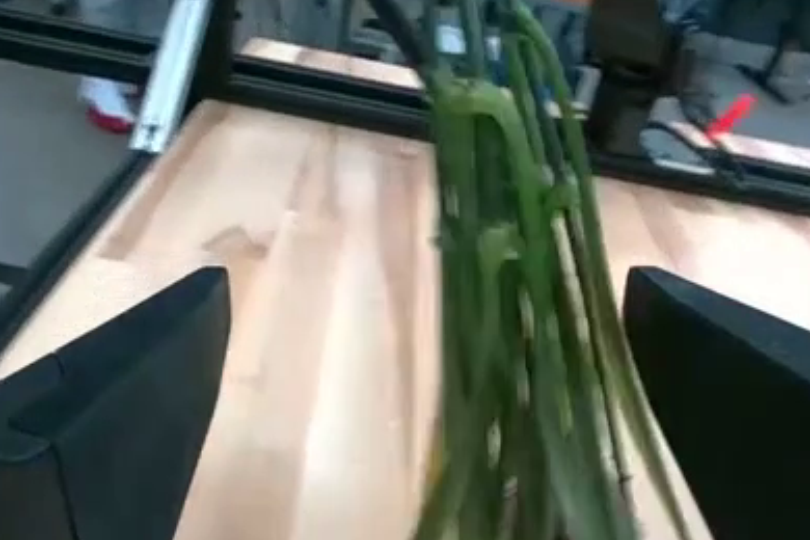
Operator: How far back from the lens is the stems at (509, 235)? Use centimetres.
Robot: about 10.1 cm
Operator: Work out how far left or right the stems at (509, 235) is from the claw. Use centimetres.
Robot: right 0.9 cm
Operator: Looking at the wrist feed, should the fingers be moved up or down to point at the stems at (509, 235)?
Robot: up
